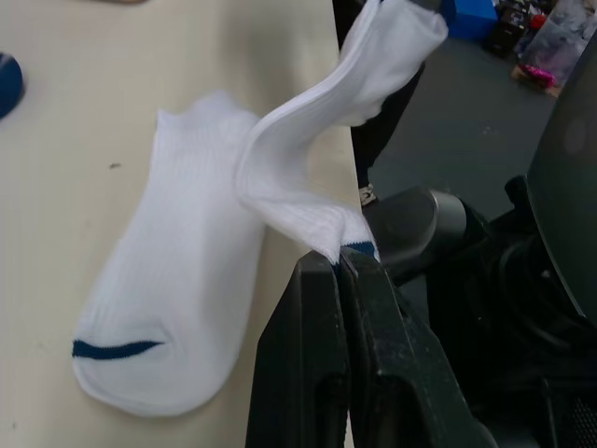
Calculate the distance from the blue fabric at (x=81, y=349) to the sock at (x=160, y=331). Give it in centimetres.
The distance is about 3 centimetres.
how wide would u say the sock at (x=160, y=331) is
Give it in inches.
3 inches wide.
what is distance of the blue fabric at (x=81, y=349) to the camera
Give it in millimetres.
Its depth is about 170 millimetres.
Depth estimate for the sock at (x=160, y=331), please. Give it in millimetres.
About 181 millimetres.
